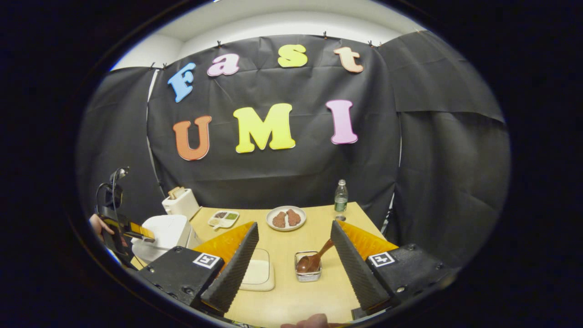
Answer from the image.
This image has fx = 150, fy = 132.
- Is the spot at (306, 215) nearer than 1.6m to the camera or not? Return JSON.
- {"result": true}
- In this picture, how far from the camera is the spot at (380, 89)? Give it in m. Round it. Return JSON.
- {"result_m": 0.76}
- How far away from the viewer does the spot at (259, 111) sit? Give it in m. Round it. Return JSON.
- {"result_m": 0.79}
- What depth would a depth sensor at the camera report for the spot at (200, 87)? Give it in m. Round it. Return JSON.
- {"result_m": 0.69}
